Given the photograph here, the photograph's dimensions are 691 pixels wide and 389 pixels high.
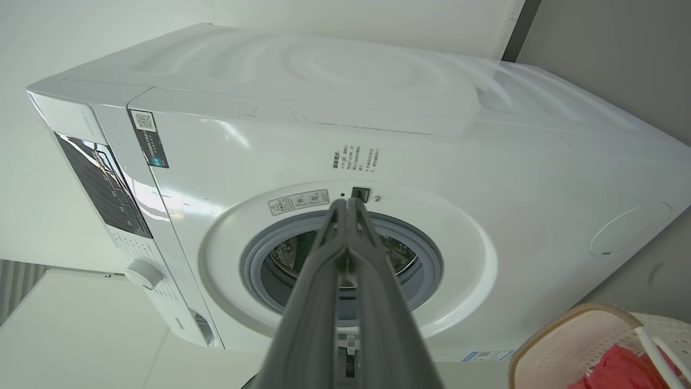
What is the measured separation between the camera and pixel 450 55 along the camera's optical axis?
69.7 cm

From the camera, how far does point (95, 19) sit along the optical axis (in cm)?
69.1

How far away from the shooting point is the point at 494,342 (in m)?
0.593

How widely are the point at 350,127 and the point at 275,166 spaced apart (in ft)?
0.304

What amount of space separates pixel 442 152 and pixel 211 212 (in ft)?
0.934

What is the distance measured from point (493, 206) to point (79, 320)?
169.0 centimetres

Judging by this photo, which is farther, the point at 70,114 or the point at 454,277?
the point at 454,277

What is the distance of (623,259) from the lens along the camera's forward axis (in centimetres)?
40.7

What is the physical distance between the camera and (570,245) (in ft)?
1.239

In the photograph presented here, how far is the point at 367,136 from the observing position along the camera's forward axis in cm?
26.7

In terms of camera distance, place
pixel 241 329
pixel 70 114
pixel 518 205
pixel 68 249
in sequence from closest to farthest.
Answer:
pixel 70 114 < pixel 518 205 < pixel 241 329 < pixel 68 249

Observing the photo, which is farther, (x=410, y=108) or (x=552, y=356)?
(x=552, y=356)

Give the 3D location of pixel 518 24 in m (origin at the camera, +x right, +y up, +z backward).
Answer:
(0.490, 0.469, -0.723)

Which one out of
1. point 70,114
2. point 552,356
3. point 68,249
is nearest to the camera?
point 70,114

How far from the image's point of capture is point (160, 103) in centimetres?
25.8

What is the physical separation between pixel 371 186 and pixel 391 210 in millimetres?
52

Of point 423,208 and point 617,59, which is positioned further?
point 617,59

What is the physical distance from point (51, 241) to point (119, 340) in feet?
1.895

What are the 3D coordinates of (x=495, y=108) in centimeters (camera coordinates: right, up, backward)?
(21.0, 11.5, -36.3)

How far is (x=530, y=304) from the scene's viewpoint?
48.5 centimetres

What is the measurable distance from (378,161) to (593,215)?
1.003ft

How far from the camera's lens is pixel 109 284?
129.0 centimetres

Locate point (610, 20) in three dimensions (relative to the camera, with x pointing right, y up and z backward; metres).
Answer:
(0.530, 0.340, -0.491)
